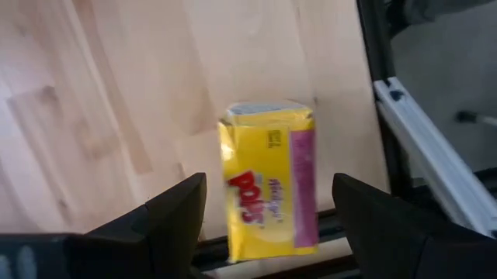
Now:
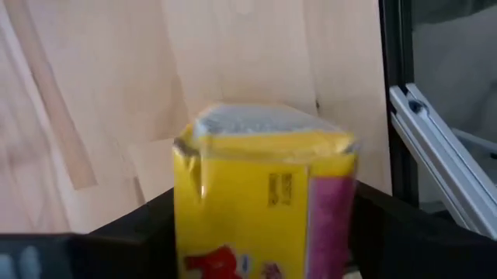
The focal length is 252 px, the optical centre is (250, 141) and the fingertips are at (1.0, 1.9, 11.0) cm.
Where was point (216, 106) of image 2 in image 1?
[237, 103]
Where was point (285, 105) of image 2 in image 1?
[287, 100]
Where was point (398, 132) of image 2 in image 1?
[385, 119]
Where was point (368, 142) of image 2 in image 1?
[361, 129]
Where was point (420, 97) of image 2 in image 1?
[400, 87]
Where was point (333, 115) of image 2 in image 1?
[329, 108]
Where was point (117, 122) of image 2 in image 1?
[164, 123]
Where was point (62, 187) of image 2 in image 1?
[128, 174]
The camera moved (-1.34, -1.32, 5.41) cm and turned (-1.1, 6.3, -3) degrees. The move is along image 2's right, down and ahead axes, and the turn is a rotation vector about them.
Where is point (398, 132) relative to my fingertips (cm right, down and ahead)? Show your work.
Match in image 1: (385, 119)
Lens distortion: small
Without the rotation = (385, 119) rotated by (1.1, -6.3, 3) degrees = (352, 121)
Shift in x = 352 - 398 = -46 px
Pixels from centre = 352 - 250 = 102 px
Depth = (focal length · move right - pixels from centre · move ahead) / shift = (252 · (-1.34) - 102 · 5.41) / (-46) = (-337.68 - 551.82) / (-46) = -889.5 / (-46) = 19.3 cm
Right of the camera ≈ 11.5 cm
Down from the camera ≈ -0.7 cm
From the fingertips = (right, down, depth) - fingertips = (11.5, -0.7, 19.3) - (1.0, 1.9, 11.0) = (10.5, -2.6, 8.3) cm
If I closed now, would that point be between the fingertips? no
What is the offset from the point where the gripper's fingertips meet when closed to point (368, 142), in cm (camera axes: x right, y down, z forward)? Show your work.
Match in image 1: (361, 129)
Lens distortion: small
Without the rotation = (361, 129) rotated by (1.1, -6.3, 3) degrees = (330, 130)
Shift in x = 330 - 368 = -38 px
Pixels from centre = 330 - 250 = 80 px
Depth = (focal length · move right - pixels from centre · move ahead) / shift = (252 · (-1.34) - 80 · 5.41) / (-38) = (-337.68 - 432.8) / (-38) = -770.48 / (-38) = 20.3 cm
Right of the camera = (x - centre x) · depth / focal length = (368 - 250) · 20.3 / 252 = 9.5 cm
Down from the camera = (y - centre y) · depth / focal length = (142 - 141) · 20.3 / 252 = 0.1 cm
From the fingertips = (right, down, depth) - fingertips = (9.5, 0.1, 20.3) - (1.0, 1.9, 11.0) = (8.5, -1.8, 9.3) cm
If I closed now, would that point be between the fingertips? no
